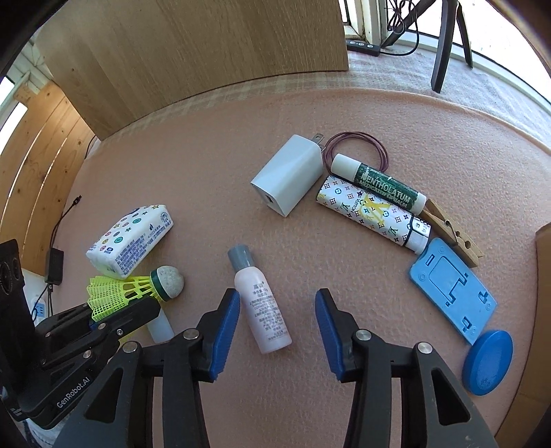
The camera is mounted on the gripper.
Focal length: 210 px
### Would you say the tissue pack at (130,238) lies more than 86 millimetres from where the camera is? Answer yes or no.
yes

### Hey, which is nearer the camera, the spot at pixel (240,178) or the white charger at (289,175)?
The white charger at (289,175) is closer.

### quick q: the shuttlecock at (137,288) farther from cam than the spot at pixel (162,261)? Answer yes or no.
no

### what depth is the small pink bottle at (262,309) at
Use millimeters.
Maybe 121 millimetres.

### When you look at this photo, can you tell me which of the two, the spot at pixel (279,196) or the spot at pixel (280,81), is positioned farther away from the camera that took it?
The farther one is the spot at pixel (280,81).

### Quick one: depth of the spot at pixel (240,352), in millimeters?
134 millimetres, roughly.

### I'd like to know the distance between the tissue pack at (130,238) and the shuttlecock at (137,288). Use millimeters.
~40 millimetres

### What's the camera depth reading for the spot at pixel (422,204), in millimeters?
Estimated at 115 millimetres.

